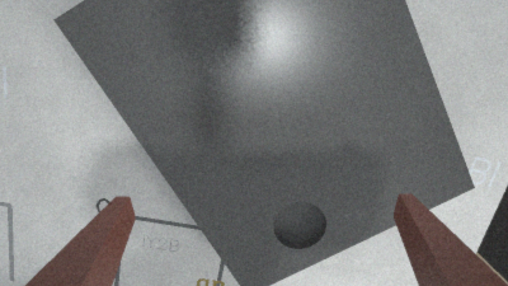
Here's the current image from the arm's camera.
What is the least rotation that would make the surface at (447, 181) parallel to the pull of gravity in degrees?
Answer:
90 degrees
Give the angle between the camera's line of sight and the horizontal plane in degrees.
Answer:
73 degrees
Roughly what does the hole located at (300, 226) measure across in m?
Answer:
0.036 m
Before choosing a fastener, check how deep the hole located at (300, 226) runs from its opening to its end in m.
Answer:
0.009 m
